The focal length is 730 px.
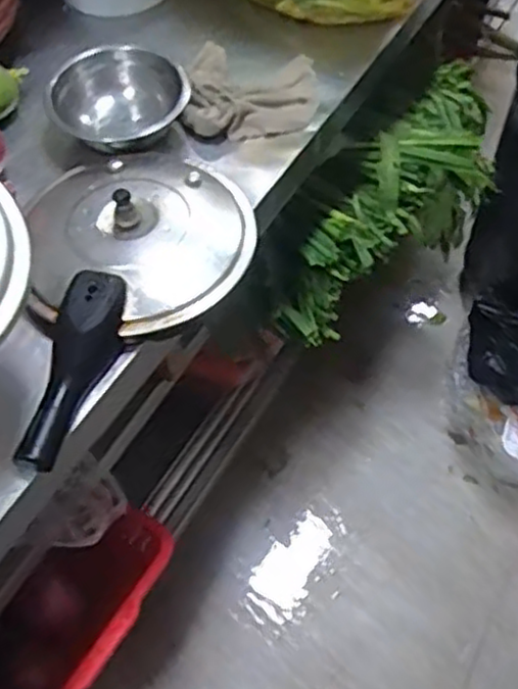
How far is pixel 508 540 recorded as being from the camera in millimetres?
1469

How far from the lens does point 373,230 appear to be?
110.8 cm

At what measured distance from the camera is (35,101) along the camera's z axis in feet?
3.17

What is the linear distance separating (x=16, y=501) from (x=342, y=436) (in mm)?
1008

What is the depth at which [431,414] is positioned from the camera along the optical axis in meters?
1.77

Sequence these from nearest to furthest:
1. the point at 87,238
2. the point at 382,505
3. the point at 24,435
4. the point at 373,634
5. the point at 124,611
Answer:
the point at 24,435 < the point at 87,238 < the point at 124,611 < the point at 373,634 < the point at 382,505

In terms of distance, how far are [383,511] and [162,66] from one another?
1.00 meters

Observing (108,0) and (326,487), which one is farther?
(326,487)

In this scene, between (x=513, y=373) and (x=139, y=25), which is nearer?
(x=139, y=25)

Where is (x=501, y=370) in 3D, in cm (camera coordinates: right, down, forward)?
(46.7, 4.9, 140.9)

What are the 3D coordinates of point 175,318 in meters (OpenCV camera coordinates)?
(-0.084, -0.026, 0.736)

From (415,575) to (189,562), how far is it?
17.36 inches

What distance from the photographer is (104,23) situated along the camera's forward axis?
3.441 ft

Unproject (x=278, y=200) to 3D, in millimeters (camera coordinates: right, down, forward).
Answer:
(24, -178, 898)

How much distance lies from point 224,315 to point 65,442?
559mm

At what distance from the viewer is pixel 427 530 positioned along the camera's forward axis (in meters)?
1.50

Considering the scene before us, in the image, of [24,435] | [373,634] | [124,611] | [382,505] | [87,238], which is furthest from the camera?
[382,505]

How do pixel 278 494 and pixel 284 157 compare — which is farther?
pixel 278 494

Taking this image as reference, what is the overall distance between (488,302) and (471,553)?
49.9cm

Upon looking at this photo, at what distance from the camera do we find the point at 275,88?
0.94m

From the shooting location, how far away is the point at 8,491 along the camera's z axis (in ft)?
2.19

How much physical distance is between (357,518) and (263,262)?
61.2cm

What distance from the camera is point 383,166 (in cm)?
111.8
